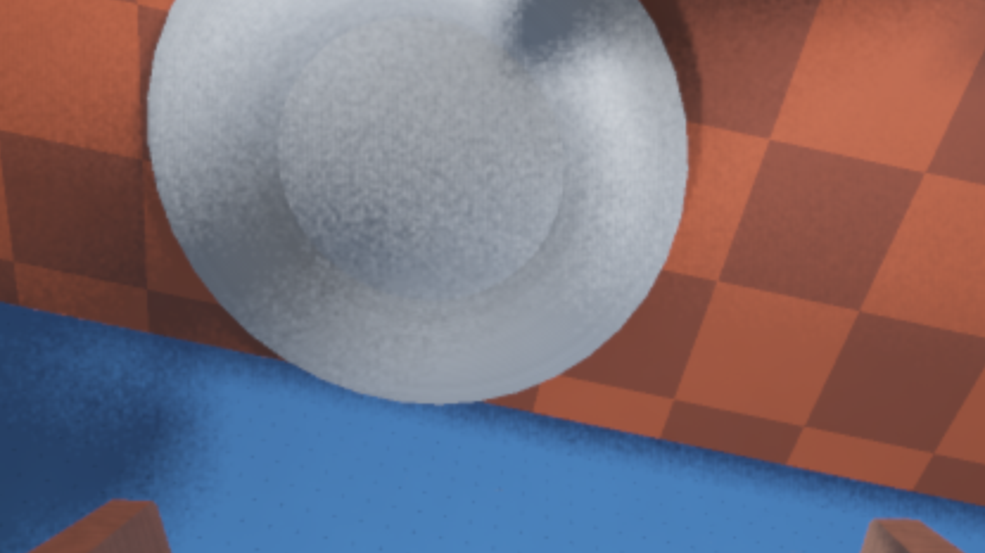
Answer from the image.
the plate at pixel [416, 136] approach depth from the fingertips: 120 mm.
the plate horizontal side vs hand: Left.
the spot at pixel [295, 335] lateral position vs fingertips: Left: 77 mm.
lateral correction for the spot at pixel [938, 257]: Right.
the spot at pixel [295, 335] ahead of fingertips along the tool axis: 111 mm.
